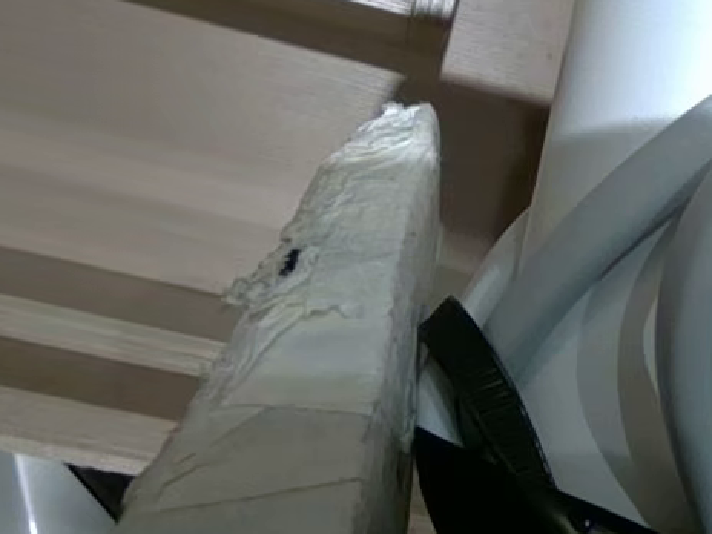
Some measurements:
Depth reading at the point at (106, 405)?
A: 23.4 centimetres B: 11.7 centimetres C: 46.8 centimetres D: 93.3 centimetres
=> C
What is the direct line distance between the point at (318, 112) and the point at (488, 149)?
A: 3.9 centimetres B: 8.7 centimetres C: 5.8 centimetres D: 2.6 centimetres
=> B
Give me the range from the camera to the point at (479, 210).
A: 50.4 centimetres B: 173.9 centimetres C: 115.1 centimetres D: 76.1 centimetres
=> A
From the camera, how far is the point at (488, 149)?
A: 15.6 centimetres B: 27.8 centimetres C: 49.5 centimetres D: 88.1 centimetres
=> C
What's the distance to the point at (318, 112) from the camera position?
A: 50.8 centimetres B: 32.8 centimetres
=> A
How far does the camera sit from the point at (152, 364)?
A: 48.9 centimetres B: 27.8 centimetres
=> A
